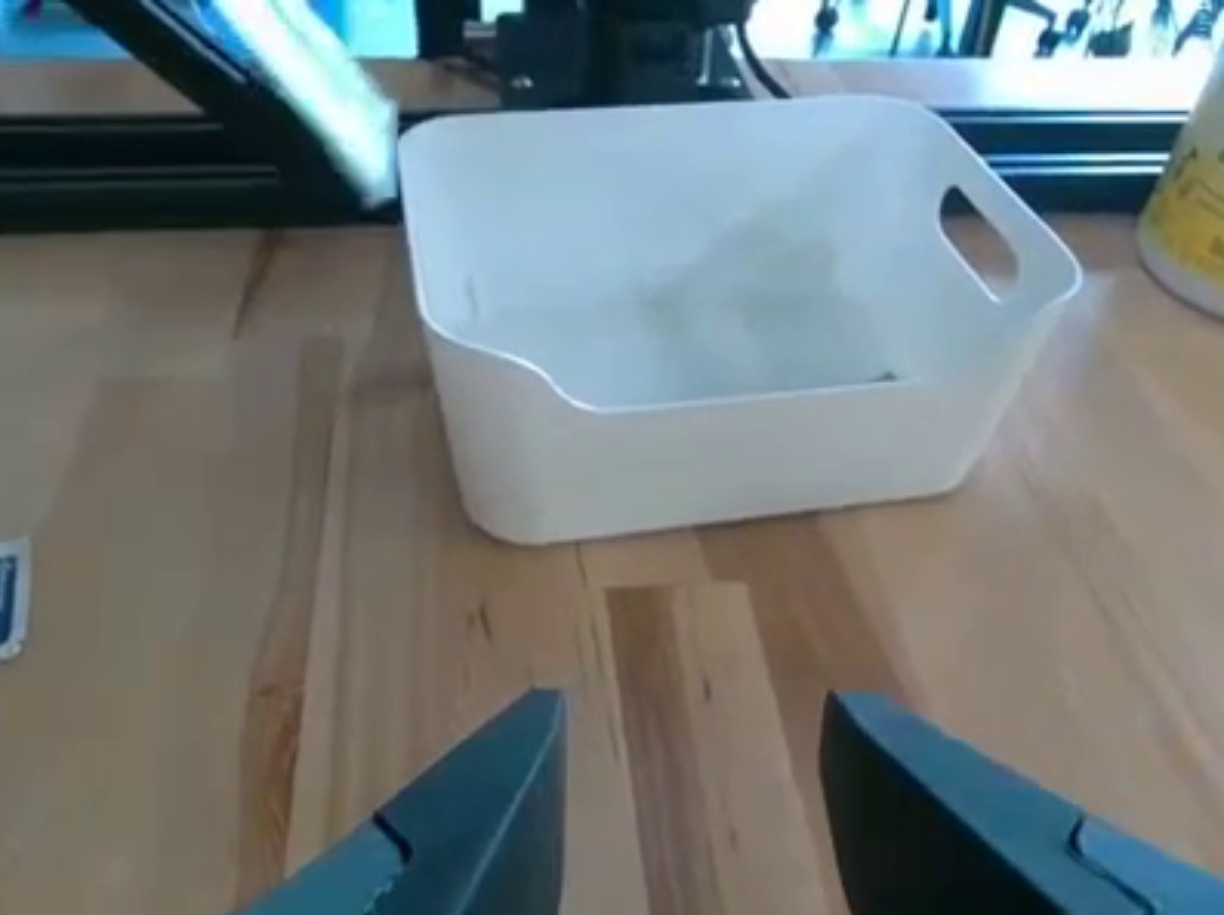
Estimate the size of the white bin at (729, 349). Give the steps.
Real span ≈ 19.1 cm
Edge pixels: (427, 335), (1079, 281)
Apparent span = √((1079 - 427)² + (335 - 281)²) = 654 px
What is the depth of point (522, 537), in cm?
31.7
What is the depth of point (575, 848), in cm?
25.2
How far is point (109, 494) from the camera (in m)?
0.328
